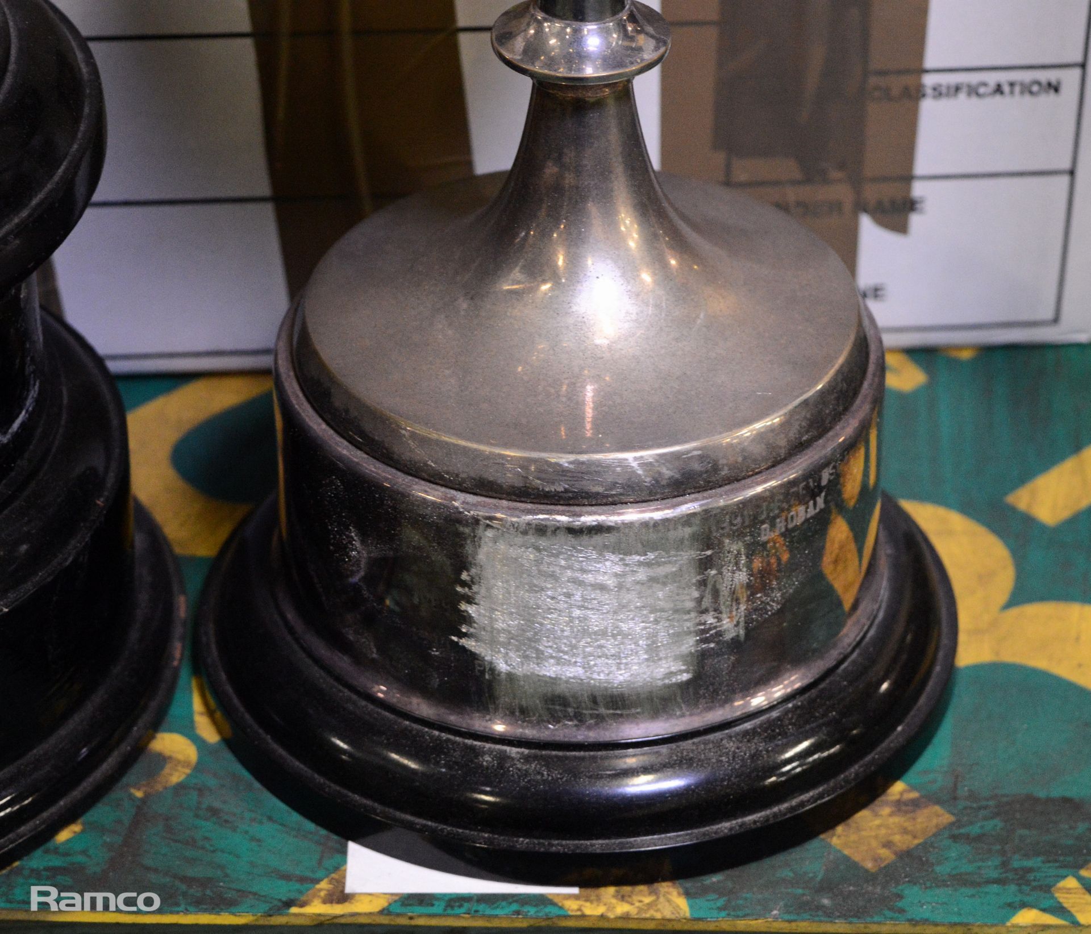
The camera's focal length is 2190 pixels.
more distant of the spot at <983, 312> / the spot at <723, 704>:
The spot at <983, 312>.
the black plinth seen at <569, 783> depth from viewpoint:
0.407 meters.
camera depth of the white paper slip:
0.421 meters.
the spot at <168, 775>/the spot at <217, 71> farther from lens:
The spot at <217, 71>.
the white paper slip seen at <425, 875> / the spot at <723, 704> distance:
0.066 meters.
